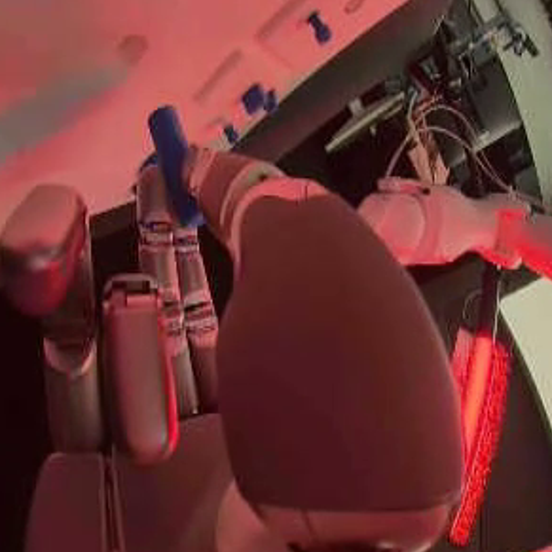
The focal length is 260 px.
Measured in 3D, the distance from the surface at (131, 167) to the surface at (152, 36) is 13.6 cm.
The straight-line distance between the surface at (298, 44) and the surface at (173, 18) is 13.8 cm.
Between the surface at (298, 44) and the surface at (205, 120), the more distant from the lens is the surface at (205, 120).
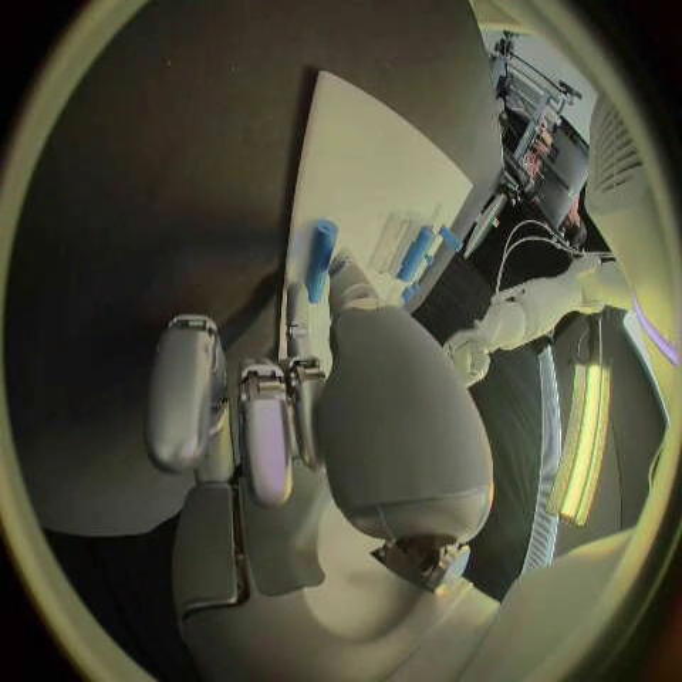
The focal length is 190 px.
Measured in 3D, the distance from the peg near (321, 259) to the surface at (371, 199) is 6.1 cm.
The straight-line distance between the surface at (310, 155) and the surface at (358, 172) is 4.1 cm.
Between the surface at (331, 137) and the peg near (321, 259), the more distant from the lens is the peg near (321, 259).
